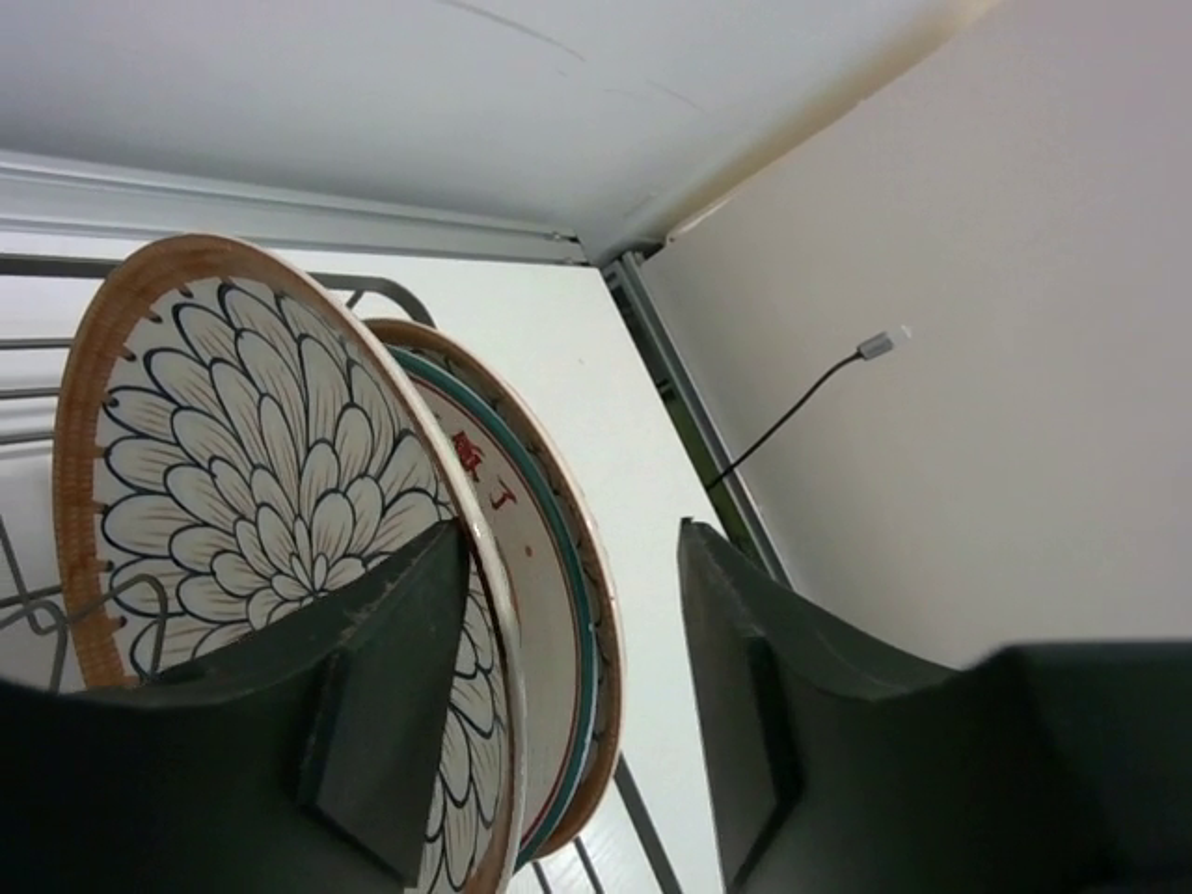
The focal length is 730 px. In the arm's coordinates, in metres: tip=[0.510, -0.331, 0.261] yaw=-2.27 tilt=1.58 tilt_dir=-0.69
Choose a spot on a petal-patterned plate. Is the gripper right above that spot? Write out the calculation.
Petal-patterned plate: at (241, 492)
Where the gripper would land: (133, 791)
Error right in the image: about -0.038 m, ignoring height (the point only appears right of the landing spot because of the viewpoint)
Error up in the image: about 0.048 m
Image right, in the arm's axes = (cos(yaw), sin(yaw)) = (cos(-2.27), sin(-2.27)) = (-0.644, -0.765)
Image up, in the arm's axes = (-sin(yaw), cos(yaw)) = (0.765, -0.644)
Move = error right * image right + error up * image up = -0.038 * (-0.644, -0.765) + 0.048 * (0.765, -0.644) = (0.061, -0.002) m
Target = tip + move = (0.510, -0.331) + (0.061, -0.002) = (0.571, -0.333) m
Length of the move = sqrt(0.061^2 + (-0.002)^2) = 0.061 m
Lined up (within 0.02 m)? 0.061 >= 0.02, so no
